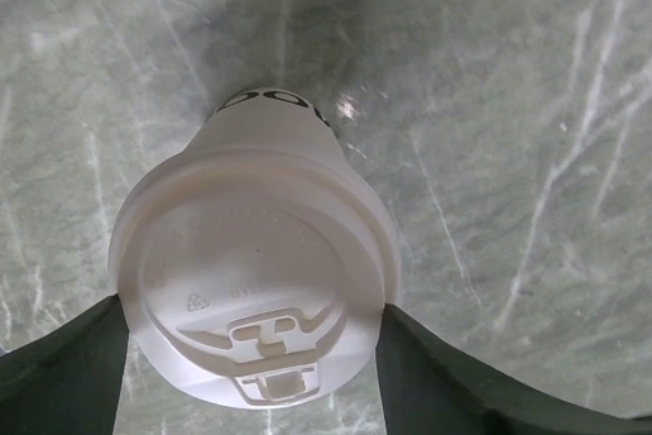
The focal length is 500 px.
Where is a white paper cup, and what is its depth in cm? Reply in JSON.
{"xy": [254, 248], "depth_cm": 12.5}
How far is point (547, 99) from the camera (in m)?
0.226
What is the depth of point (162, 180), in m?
0.122
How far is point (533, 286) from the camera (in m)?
0.289
